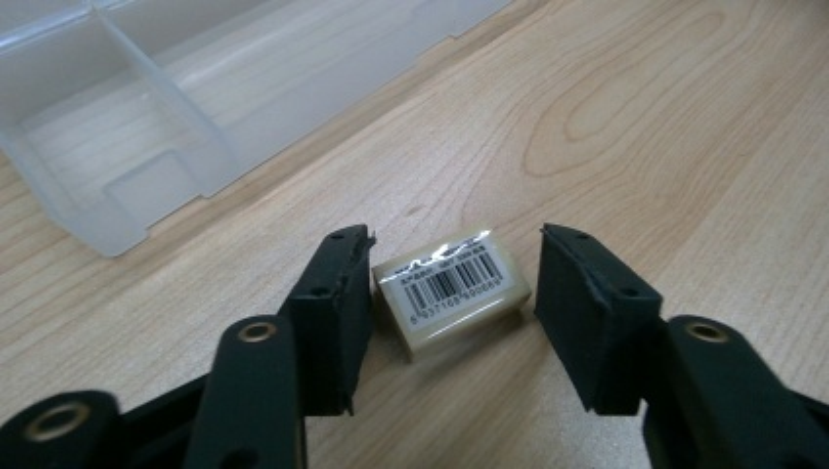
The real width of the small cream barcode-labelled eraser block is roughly 3.0 cm.
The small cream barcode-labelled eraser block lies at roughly 10.2 cm from the camera.
